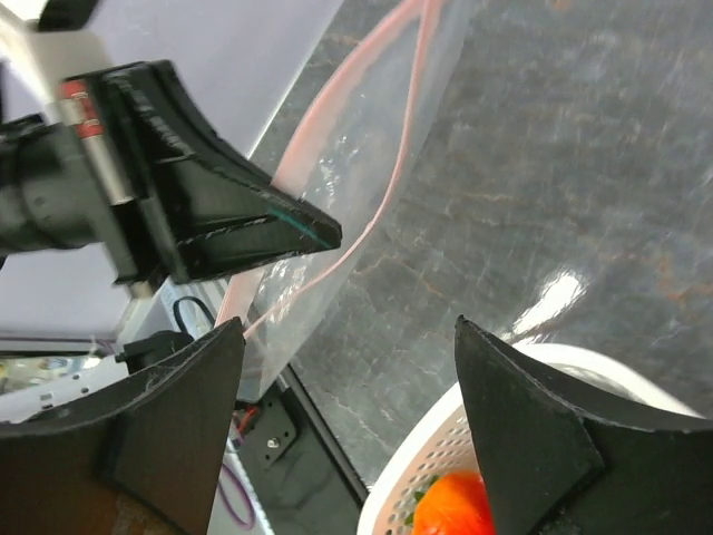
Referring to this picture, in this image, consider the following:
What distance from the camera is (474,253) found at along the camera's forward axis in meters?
0.38

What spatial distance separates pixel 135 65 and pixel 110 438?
6.85 inches

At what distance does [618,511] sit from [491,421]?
0.05 m

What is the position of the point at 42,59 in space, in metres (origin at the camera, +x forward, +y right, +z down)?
(0.163, -0.118, -0.079)

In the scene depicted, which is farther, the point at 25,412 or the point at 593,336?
the point at 25,412

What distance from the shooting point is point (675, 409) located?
0.21 metres

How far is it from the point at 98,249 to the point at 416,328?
52.1cm

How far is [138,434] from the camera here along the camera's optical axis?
0.248ft

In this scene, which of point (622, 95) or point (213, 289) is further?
point (213, 289)

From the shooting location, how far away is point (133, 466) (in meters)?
0.07

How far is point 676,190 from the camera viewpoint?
0.969 feet

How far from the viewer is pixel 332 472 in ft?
1.43

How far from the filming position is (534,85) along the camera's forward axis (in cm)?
36.9

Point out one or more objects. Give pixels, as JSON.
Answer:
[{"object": "bag", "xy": [335, 167]}]

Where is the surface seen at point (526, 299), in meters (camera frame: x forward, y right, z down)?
(0.347, 0.137, 0.025)

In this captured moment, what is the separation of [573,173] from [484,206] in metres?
0.07

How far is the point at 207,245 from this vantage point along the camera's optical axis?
0.22m

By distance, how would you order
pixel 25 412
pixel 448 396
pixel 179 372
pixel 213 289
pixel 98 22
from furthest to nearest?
pixel 213 289 > pixel 98 22 > pixel 25 412 > pixel 448 396 > pixel 179 372
